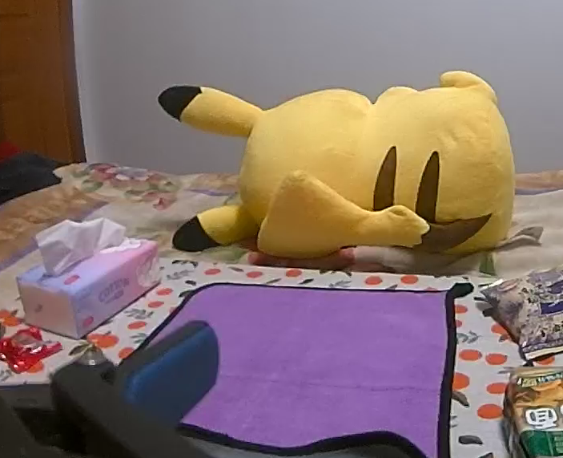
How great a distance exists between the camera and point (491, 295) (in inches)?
22.80

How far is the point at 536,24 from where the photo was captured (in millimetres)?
1602

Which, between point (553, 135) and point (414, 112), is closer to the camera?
point (414, 112)

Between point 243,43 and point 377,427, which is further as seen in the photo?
point 243,43

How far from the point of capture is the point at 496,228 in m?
0.758

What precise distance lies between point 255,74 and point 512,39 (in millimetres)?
850

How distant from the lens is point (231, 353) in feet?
1.826

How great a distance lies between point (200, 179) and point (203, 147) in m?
0.883

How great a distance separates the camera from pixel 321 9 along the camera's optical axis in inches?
71.49

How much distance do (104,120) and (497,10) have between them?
4.897 ft

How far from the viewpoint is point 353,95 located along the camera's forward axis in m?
0.845

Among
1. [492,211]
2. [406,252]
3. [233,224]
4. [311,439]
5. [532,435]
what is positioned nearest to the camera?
[532,435]

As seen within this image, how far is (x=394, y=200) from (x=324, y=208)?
0.105 m

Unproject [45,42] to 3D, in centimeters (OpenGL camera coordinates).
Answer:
(-89.0, 64.1, -197.4)

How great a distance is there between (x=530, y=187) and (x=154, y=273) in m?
0.659

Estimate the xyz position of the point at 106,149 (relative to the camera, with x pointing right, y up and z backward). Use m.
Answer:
(-0.701, 0.296, -2.261)

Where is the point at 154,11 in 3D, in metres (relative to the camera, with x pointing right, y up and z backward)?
(-0.483, 0.760, -2.013)

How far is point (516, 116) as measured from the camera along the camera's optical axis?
5.631ft

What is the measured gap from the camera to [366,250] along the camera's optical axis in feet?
2.670

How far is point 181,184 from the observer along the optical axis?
1212 mm

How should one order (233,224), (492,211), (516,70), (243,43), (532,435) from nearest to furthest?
(532,435), (492,211), (233,224), (516,70), (243,43)

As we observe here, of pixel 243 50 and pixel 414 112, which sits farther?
pixel 243 50

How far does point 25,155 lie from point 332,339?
87.9 cm
